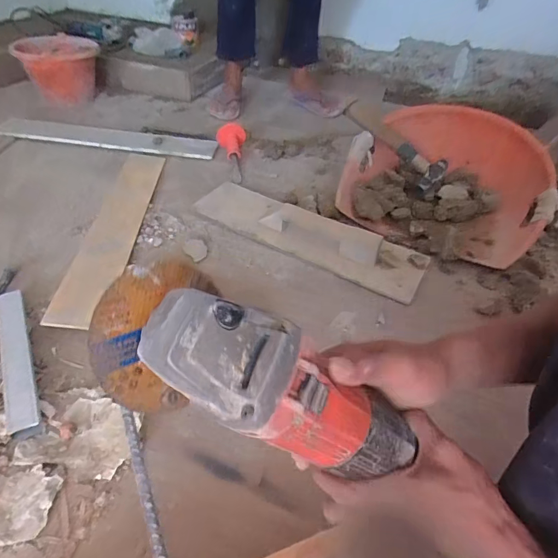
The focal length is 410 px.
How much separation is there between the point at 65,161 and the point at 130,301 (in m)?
1.00

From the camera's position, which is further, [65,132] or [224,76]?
[224,76]

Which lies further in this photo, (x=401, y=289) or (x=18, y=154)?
(x=18, y=154)

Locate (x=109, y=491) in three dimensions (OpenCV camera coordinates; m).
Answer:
(-0.195, 0.245, 0.470)

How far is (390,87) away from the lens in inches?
68.91

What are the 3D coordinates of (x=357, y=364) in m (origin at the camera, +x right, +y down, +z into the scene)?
(0.049, 0.053, 0.256)

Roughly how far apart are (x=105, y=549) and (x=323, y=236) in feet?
1.96

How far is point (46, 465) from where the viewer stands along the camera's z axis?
0.48m

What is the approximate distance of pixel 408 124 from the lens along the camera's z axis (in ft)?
3.31

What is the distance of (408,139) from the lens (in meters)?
1.03

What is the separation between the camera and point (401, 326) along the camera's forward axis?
2.324 ft

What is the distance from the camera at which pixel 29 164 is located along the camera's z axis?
96.5 centimetres

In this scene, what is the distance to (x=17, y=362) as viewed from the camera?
0.56 m

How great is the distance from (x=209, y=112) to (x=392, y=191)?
65.6 cm

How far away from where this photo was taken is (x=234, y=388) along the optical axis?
0.21m

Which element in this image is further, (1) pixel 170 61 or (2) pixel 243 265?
(1) pixel 170 61

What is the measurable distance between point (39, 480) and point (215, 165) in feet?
2.70

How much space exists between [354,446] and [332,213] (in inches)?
28.11

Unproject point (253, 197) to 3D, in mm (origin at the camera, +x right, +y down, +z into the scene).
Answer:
(-62, -195, 971)

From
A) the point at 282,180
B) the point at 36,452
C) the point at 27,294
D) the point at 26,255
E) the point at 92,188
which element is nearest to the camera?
the point at 36,452

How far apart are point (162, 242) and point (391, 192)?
0.54 metres

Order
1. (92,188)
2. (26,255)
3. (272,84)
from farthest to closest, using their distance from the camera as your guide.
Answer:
(272,84)
(92,188)
(26,255)

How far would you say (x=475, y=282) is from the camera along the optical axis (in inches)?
31.34
